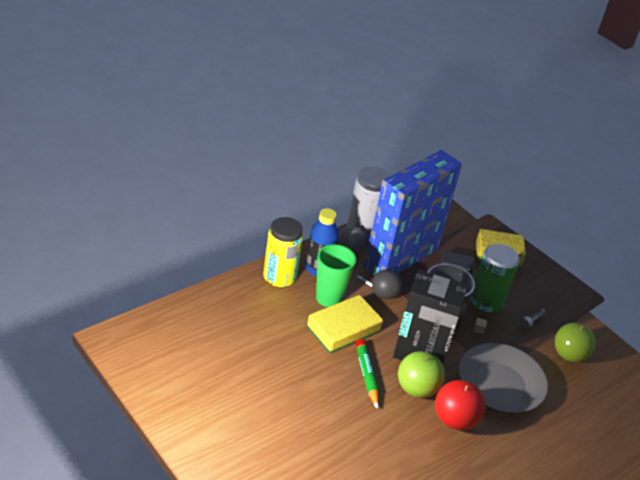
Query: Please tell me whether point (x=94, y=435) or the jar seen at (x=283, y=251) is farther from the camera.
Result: Point (x=94, y=435).
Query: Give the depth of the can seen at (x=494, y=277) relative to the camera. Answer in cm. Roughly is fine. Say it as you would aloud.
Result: One hundred seventy-five centimetres.
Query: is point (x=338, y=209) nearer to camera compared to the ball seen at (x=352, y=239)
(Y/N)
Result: N.
